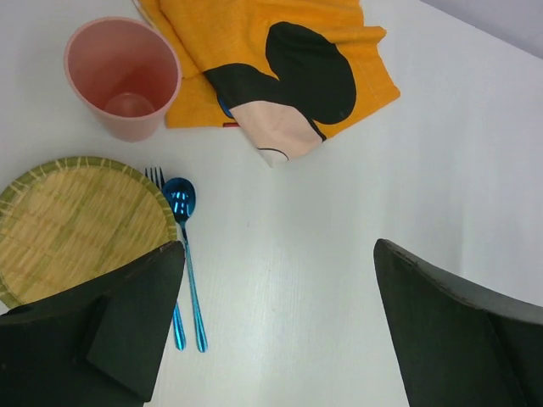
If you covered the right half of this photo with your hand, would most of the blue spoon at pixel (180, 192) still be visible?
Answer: yes
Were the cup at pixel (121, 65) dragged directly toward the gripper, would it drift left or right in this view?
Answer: right
